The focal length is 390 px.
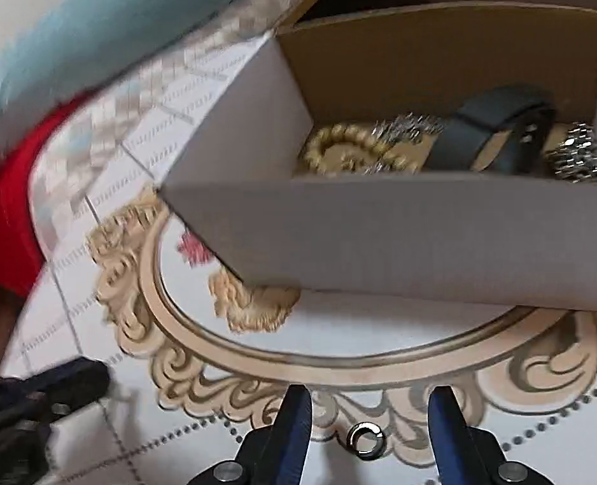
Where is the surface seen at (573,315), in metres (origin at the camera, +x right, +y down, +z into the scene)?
(0.102, 0.025, 0.118)

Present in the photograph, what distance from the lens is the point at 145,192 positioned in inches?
11.25

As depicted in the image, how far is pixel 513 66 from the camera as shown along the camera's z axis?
16.1cm

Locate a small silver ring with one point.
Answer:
[367,433]

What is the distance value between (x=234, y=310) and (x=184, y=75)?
1.129 feet

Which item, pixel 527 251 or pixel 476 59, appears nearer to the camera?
pixel 527 251

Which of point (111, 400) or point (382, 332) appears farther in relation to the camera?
point (111, 400)

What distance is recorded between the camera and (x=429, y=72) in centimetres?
18.3

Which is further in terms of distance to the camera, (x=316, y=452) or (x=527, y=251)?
(x=316, y=452)

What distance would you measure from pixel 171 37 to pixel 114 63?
0.295 feet

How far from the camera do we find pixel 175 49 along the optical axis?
0.470 meters

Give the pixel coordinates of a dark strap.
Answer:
[499, 132]

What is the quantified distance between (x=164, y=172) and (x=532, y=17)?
0.172 meters

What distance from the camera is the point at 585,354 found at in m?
0.108

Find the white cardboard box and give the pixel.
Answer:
(423, 240)

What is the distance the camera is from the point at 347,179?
104 mm

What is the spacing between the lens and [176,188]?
0.441 ft

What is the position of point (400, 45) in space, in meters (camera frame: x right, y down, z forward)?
(0.046, -0.102, 0.177)

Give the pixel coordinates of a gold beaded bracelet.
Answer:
(337, 145)

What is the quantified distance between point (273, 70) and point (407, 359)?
15.9 centimetres

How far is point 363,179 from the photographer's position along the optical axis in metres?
0.102
